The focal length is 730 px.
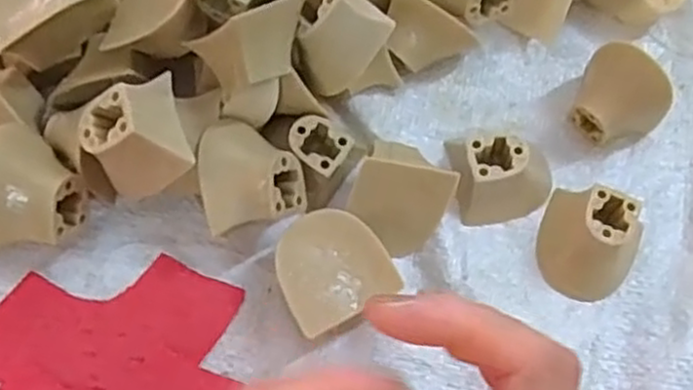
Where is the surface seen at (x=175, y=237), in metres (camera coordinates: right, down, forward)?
(-0.074, 0.018, 0.318)

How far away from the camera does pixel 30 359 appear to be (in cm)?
29.3

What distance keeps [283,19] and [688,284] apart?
0.207 m

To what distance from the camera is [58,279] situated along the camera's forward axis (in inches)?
12.07

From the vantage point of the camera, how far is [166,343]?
0.300 metres

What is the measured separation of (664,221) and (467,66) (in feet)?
0.383

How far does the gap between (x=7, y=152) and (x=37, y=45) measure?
4.5 centimetres

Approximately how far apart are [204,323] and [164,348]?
19 mm

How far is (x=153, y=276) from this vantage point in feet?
1.013

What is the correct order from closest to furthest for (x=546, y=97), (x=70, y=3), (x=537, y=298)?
(x=70, y=3)
(x=537, y=298)
(x=546, y=97)

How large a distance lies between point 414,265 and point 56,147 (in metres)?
0.160

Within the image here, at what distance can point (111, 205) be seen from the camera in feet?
1.064

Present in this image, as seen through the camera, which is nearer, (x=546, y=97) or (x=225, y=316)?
(x=225, y=316)

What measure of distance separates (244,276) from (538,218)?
0.135 m

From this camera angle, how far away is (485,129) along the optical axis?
34.6 cm

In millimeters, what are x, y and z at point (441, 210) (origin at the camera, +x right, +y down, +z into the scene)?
(40, 6, 311)

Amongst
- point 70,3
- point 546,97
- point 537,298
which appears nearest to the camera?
point 70,3

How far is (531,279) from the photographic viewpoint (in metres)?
0.320

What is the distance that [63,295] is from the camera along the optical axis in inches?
11.89

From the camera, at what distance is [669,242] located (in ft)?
1.082

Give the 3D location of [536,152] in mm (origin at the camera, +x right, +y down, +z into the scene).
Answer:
(89, -20, 342)

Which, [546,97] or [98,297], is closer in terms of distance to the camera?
[98,297]
